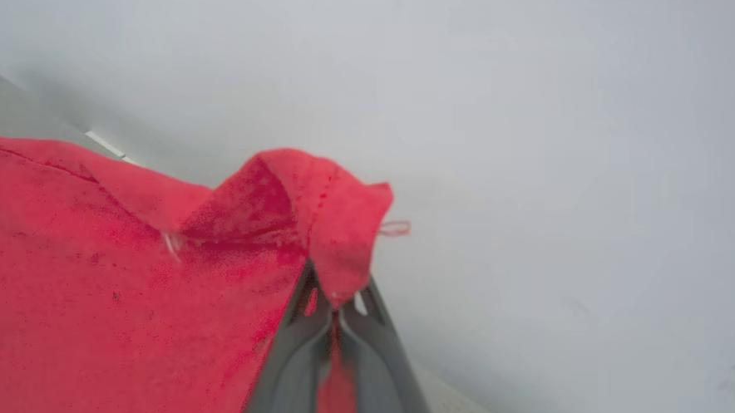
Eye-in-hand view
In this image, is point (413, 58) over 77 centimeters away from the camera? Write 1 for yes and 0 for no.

0

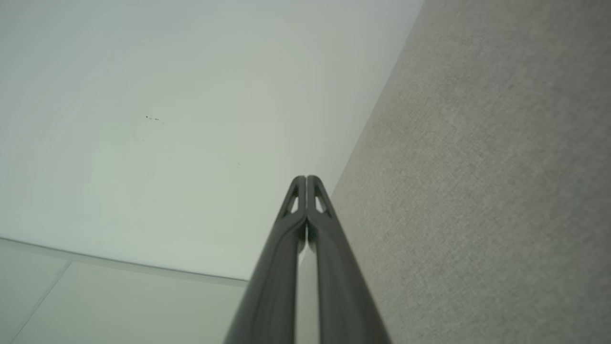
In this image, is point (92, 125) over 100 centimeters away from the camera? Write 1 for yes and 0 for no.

0

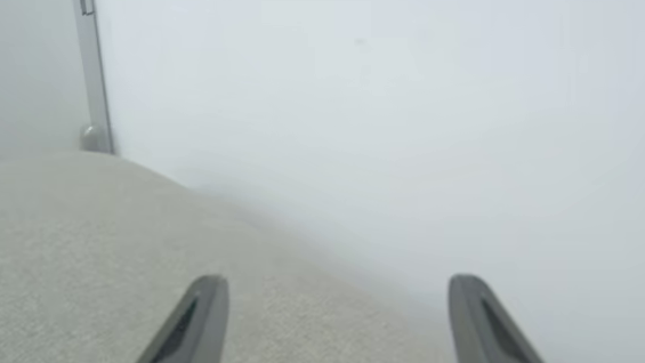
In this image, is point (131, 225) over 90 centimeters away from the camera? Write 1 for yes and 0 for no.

0

